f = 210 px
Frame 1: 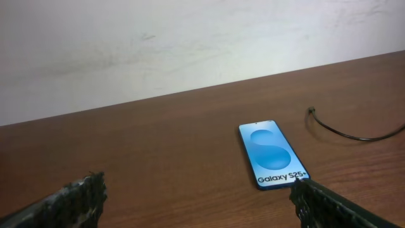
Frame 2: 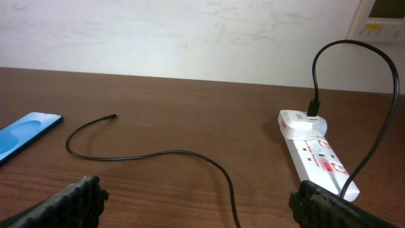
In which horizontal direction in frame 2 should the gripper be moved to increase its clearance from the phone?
right

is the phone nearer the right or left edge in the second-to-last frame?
right

